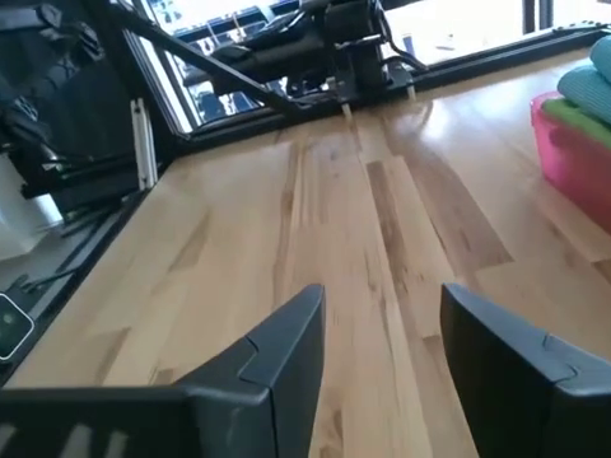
How far from pixel <558, 74> is pixel <427, 199>, in cm?

36 cm.

How far from pixel <175, 319> is pixel <369, 153>, in cm?

30 cm.

How far from pixel <607, 205> is pixel <530, 355>, in cm?

27 cm.

Is pixel <558, 74> at a shallower depth than pixel <175, 319>?

No.

How far off is pixel <427, 199> from whoever took this picture, in cm?

39 cm.

From where this photo was taken, how far away is pixel <607, 205>, in cm?

27 cm.

pixel <530, 355> vs pixel <369, 153>, which is further away

Pixel <369, 153>.

What distance separates pixel <224, 291> from the camera, in cm?

36 cm.

